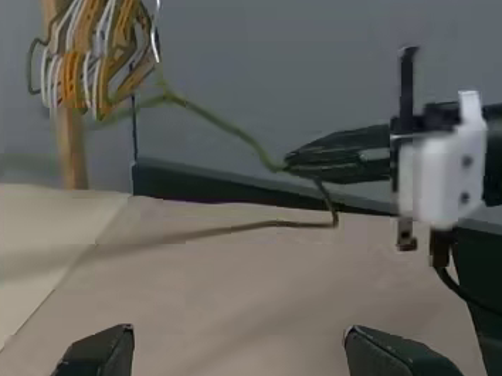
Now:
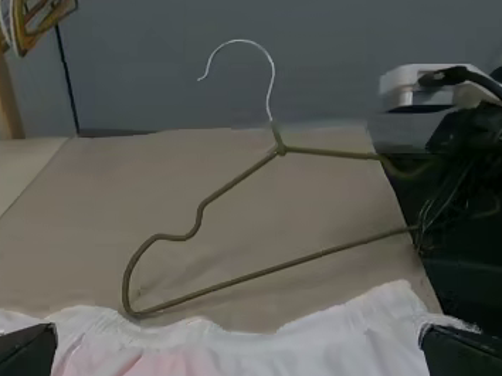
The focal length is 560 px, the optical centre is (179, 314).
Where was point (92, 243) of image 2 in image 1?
[149, 342]
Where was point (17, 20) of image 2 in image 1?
[101, 87]
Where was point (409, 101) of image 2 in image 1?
moved
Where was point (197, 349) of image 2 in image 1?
out of view
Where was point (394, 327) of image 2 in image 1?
out of view
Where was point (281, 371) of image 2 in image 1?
out of view
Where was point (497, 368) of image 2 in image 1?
on the gripper
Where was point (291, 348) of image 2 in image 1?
out of view
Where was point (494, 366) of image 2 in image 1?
on the gripper
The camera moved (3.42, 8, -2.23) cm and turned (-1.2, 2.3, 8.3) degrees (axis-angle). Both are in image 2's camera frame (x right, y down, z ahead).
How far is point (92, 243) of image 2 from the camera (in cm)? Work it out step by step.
Same point in image 1: (149, 342)
Lens distortion: small
Corrected for the turn = (149, 342) rotated by (1.2, -2.3, -8.3) degrees = (130, 336)
Disparity in y = 336 - 243 = 93 px
Pixels from centre = 336 - 314 = 22 px
Depth = (focal length * move down - pixels from centre * move ahead) / disparity = (560 * 8 - 22 * (-2.23)) / 93 = (4480 - (-49.06)) / 93 = 4529.06 / 93 = 48.7 cm
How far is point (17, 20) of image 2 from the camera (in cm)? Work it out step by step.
Same point in image 1: (101, 87)
Lens distortion: small
Corrected for the turn = (101, 87) rotated by (1.2, -2.3, -8.3) degrees = (44, 87)
Disparity in y = 87 - 20 = 67 px
Pixels from centre = 87 - 314 = -227 px
Depth = (focal length * move down - pixels from centre * move ahead) / disparity = (560 * 8 - (-227) * (-2.23)) / 67 = (4480 - 506.21) / 67 = 3973.79 / 67 = 59.3 cm
